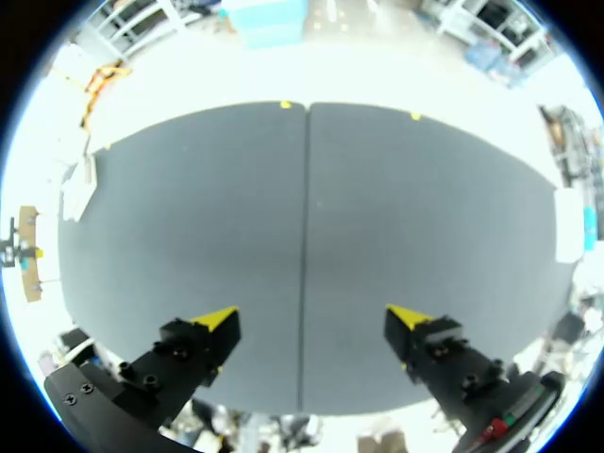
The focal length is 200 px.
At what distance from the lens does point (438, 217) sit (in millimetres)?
330

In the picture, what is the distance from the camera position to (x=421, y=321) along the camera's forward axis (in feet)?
0.27

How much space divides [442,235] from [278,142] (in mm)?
350

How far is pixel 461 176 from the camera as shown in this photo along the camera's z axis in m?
0.33

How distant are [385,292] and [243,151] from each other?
35.5 centimetres

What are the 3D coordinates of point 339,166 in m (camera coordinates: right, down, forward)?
(0.047, -0.117, 0.328)

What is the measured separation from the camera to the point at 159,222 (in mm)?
324

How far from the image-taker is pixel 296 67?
0.32 meters

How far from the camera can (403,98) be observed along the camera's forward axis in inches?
13.07

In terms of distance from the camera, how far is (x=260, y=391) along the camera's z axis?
324mm

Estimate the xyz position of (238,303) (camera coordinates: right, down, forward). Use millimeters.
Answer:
(-129, 121, 325)

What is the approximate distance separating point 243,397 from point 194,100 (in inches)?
26.67

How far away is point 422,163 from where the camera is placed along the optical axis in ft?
1.08

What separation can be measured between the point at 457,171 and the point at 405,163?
13.5 centimetres

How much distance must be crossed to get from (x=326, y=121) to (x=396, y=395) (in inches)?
23.99

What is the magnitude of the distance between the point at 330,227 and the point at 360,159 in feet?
0.43

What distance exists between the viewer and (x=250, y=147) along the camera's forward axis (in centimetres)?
32.6

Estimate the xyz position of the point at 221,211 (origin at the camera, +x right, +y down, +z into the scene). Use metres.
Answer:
(-0.158, -0.040, 0.326)
